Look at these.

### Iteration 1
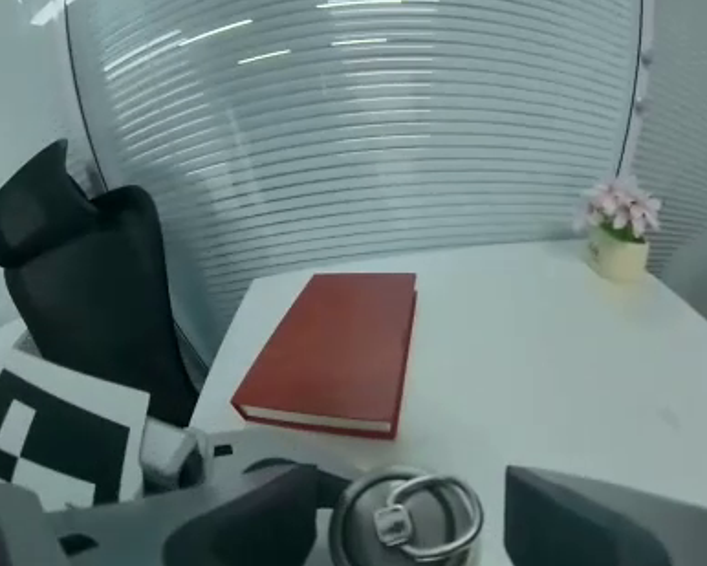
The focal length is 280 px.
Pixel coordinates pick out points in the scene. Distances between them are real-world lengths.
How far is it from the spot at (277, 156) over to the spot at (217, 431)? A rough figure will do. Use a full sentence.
The real-world distance between the spot at (277, 156) and the spot at (217, 431) is approximately 443 millimeters.
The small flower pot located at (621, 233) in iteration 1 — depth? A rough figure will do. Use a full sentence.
The depth at the small flower pot located at (621, 233) in iteration 1 is 357 millimeters.

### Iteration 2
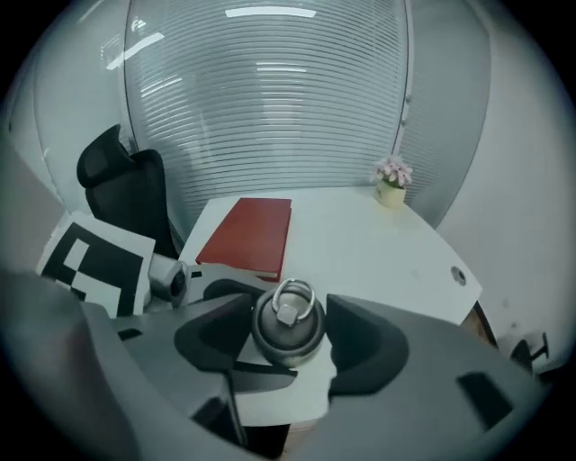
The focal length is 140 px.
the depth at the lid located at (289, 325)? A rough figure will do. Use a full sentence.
Relative to the camera, the lid located at (289, 325) sits at a depth of 81 millimeters.
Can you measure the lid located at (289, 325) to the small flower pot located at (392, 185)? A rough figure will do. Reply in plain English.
Straight-line distance, the lid located at (289, 325) to the small flower pot located at (392, 185): 555 millimeters.
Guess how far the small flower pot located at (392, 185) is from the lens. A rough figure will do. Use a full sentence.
From the lens, the small flower pot located at (392, 185) is about 412 millimeters away.
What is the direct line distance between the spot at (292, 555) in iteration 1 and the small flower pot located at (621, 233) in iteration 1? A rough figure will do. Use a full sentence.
A straight line from the spot at (292, 555) in iteration 1 to the small flower pot located at (621, 233) in iteration 1 would be 604 millimeters long.
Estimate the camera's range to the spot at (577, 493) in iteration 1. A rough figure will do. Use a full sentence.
The spot at (577, 493) in iteration 1 sits 40 millimeters from the camera.
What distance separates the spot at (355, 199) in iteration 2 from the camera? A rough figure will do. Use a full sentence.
The estimated depth of the spot at (355, 199) in iteration 2 from the camera is 491 millimeters.
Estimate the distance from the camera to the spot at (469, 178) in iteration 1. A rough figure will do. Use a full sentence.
The z-distance from the camera to the spot at (469, 178) in iteration 1 is 510 millimeters.
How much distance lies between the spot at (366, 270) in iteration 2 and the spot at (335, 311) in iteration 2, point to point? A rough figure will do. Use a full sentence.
Measured in 3D, the distance from the spot at (366, 270) in iteration 2 to the spot at (335, 311) in iteration 2 is 231 millimeters.
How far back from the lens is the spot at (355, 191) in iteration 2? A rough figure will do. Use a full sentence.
Seen from the camera, the spot at (355, 191) in iteration 2 lies at a depth of 547 millimeters.
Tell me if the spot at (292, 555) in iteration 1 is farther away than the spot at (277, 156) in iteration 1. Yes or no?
no
